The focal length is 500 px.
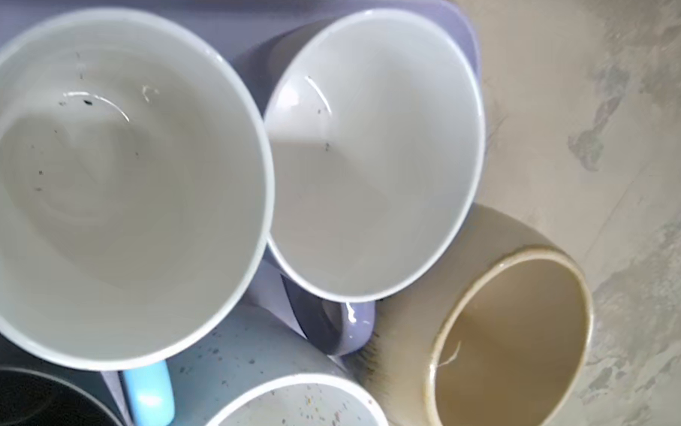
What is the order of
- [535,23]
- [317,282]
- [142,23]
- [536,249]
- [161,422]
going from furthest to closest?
1. [535,23]
2. [536,249]
3. [317,282]
4. [161,422]
5. [142,23]

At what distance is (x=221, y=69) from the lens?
0.403ft

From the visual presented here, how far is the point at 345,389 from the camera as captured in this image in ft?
0.588

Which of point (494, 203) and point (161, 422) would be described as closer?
point (161, 422)

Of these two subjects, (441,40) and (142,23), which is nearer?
(142,23)

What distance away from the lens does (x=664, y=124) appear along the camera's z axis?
0.403m

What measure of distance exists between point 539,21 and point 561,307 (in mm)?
157

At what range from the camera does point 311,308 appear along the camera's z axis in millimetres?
213

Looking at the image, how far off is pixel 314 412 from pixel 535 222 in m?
0.199

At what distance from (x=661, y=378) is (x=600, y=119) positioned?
0.220m

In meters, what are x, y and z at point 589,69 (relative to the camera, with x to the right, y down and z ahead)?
(0.136, -0.076, 0.357)

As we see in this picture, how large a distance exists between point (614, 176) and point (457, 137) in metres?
0.229

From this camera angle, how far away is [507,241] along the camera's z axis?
21.9 centimetres

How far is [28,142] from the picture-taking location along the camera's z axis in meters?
0.182

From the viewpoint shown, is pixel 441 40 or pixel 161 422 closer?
pixel 161 422

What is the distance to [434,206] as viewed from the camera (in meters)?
0.204

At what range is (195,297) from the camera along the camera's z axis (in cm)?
14.0

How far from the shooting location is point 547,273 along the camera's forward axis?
9.39 inches

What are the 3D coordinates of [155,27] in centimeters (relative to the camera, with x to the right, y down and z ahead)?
(-4.2, -4.0, 11.2)

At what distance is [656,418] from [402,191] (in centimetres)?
38.3

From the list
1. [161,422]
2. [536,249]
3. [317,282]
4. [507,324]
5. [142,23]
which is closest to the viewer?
[142,23]

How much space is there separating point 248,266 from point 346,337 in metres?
0.079

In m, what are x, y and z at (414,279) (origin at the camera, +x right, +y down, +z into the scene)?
(0.023, 0.022, 0.193)
